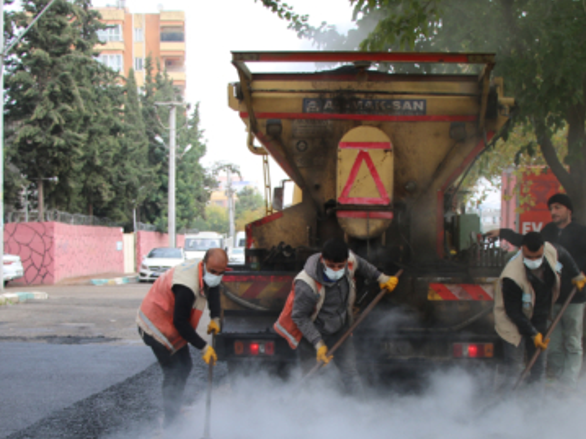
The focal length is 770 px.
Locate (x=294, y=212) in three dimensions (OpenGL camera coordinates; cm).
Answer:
(2, 5, -692)

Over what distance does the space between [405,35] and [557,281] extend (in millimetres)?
3001

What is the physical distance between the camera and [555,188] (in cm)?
1882

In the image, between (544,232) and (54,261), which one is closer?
(544,232)

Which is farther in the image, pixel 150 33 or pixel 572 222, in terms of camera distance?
pixel 150 33

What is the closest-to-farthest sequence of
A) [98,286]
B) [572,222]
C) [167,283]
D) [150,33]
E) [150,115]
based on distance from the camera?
[167,283] → [572,222] → [98,286] → [150,115] → [150,33]

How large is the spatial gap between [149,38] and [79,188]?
40.5 meters

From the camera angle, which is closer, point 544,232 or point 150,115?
point 544,232

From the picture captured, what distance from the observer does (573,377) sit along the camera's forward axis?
6081 mm

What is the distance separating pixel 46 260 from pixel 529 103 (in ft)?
72.6

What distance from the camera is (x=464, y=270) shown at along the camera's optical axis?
19.8ft

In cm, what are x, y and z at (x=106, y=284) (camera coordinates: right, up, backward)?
(-617, -220, -2581)

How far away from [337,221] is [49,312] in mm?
10262

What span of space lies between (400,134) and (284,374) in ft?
7.36

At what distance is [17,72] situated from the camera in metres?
27.8

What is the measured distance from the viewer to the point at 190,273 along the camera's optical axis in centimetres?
520

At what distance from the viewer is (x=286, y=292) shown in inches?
235

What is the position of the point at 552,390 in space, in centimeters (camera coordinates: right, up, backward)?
(207, -136, -595)

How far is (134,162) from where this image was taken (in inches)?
1367

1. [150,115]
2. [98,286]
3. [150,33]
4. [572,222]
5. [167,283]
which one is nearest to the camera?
[167,283]

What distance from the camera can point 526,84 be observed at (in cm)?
778

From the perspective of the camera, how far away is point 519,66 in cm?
770

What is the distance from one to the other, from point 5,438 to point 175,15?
6451 cm
